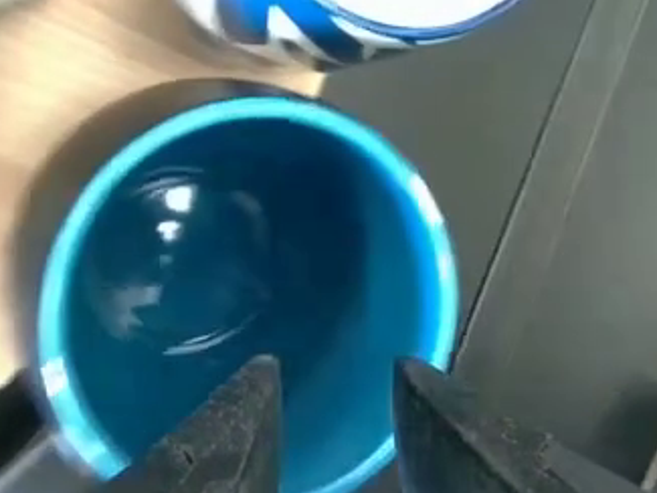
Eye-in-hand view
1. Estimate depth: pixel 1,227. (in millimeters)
About 201mm.
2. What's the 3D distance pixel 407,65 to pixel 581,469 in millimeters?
About 261mm.
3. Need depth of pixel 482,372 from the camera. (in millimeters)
About 343mm.
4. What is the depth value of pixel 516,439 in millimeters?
About 75mm.
